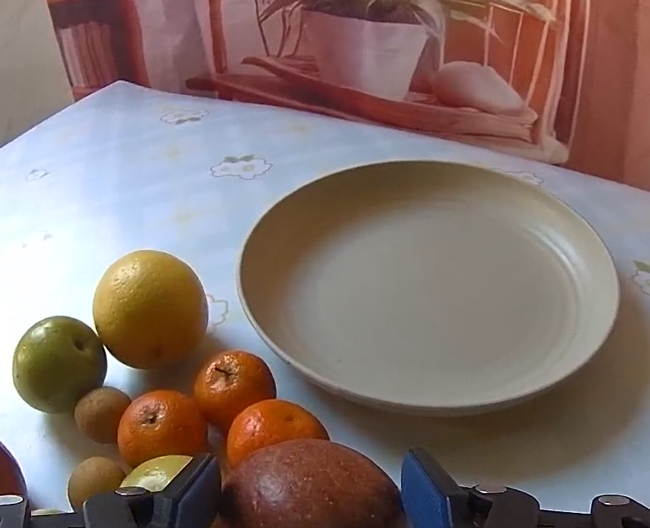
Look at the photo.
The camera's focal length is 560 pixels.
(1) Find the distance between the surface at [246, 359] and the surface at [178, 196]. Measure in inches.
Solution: 8.0 inches.
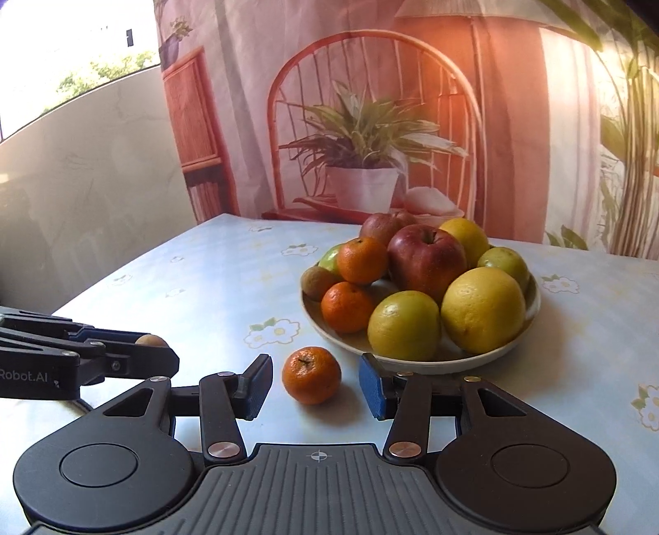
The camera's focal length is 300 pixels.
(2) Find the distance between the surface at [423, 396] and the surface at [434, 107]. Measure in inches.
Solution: 18.1 inches.
